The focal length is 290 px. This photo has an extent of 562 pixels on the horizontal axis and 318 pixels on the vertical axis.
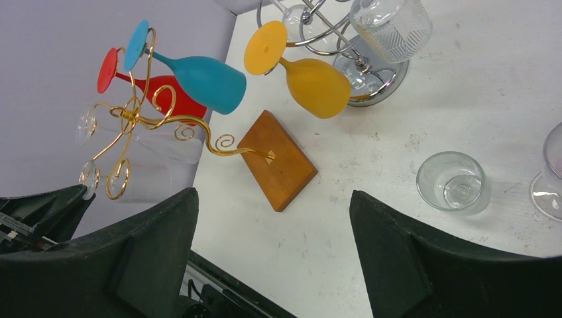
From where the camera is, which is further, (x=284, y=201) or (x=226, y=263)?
(x=226, y=263)

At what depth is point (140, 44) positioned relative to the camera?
373 mm

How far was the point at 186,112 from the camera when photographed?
52.5 cm

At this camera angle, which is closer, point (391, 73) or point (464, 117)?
point (464, 117)

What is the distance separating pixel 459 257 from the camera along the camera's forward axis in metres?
0.06

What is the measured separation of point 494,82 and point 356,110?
0.698 feet

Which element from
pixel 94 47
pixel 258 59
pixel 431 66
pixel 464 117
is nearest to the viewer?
pixel 258 59

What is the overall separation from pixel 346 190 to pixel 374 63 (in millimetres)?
236

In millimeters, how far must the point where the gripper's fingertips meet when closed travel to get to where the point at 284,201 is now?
438

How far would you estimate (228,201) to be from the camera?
2.365ft

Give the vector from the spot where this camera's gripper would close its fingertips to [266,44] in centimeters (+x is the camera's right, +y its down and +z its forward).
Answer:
(-1.4, -16.8, 22.7)

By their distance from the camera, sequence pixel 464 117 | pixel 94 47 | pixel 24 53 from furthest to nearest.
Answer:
1. pixel 94 47
2. pixel 24 53
3. pixel 464 117

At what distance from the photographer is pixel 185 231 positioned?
12.8 cm

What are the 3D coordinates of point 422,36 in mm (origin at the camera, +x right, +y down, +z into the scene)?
(160, -137, 318)

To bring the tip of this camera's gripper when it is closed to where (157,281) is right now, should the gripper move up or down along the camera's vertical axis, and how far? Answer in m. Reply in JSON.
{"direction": "down", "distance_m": 0.025}

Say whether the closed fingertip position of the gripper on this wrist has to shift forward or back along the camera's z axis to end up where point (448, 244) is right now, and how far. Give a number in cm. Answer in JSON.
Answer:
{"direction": "back", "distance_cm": 7.2}

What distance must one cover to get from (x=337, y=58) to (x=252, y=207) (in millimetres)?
370

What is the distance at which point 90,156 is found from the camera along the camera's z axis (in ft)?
2.18

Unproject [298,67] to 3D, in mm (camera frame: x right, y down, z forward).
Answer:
(29, -133, 419)

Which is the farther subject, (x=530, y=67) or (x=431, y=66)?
(x=431, y=66)

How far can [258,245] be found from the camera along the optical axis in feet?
2.05

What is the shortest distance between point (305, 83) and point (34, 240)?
410mm

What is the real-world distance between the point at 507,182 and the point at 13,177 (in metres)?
0.85

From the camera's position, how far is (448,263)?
0.212ft

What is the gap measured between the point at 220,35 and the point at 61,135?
0.51 metres

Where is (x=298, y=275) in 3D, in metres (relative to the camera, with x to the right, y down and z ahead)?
(0.037, 0.221, 0.542)

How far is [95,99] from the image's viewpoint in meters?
0.66
